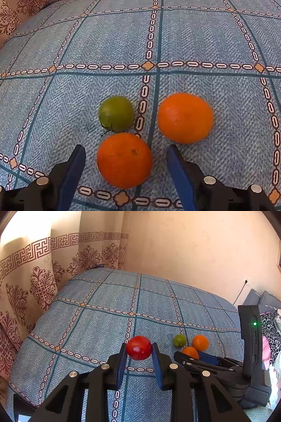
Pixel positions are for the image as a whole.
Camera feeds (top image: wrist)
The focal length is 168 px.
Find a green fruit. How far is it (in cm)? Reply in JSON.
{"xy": [116, 113], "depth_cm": 12.7}
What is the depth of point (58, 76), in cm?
19.4
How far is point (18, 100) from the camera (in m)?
0.199
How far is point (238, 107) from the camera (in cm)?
12.3
